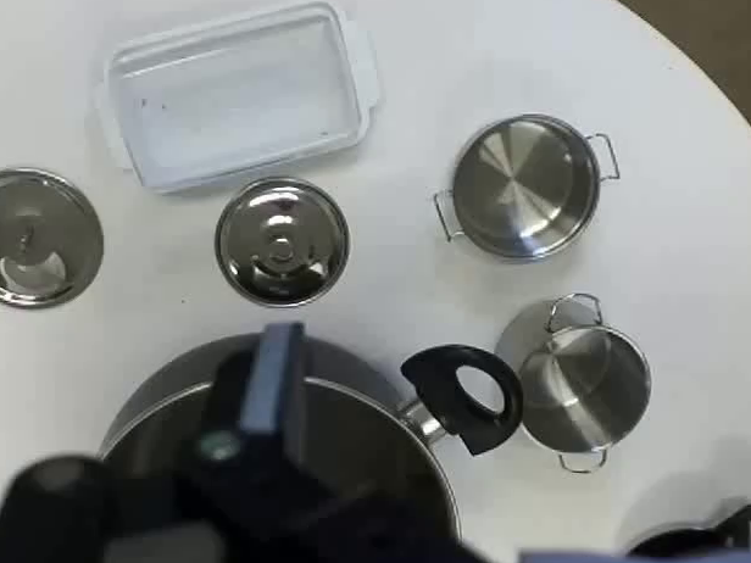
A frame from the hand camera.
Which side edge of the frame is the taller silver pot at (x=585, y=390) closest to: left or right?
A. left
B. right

B

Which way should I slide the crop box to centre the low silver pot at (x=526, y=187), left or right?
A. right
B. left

A

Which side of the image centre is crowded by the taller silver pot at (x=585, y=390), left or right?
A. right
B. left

A

